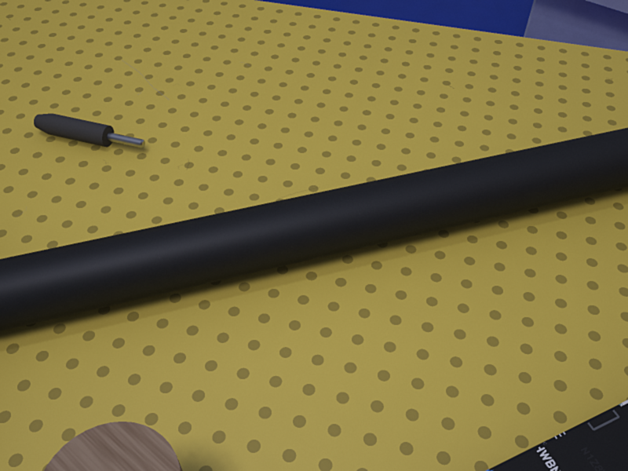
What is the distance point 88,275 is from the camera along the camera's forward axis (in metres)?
0.213

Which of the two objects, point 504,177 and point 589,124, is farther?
point 589,124

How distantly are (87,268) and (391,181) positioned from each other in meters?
0.114

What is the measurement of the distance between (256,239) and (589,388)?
124 mm

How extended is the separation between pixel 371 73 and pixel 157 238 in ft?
0.537

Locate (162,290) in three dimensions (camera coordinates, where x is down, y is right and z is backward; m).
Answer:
(0.020, -0.054, -0.224)

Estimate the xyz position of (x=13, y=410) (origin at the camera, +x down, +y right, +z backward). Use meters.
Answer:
(0.057, -0.098, -0.205)

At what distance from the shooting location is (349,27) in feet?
1.181

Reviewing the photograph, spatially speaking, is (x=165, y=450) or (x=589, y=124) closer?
(x=165, y=450)

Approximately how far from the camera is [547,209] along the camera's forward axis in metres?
0.265

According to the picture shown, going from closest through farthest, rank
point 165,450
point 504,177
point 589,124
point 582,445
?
point 165,450, point 582,445, point 504,177, point 589,124

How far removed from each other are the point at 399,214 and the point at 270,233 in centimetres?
4.9

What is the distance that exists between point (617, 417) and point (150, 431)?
0.437ft

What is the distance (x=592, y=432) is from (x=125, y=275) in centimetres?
15.5

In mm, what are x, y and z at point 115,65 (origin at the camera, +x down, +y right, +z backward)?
(-91, -106, -335)

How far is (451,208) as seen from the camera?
23.9cm

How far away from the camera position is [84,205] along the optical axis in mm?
266

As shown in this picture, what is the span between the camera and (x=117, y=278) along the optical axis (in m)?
0.215

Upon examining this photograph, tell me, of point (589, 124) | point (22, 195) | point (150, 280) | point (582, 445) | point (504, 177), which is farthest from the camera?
point (589, 124)

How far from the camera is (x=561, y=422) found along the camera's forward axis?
0.664ft

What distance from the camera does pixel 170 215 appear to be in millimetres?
262

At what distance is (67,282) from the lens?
0.695 feet
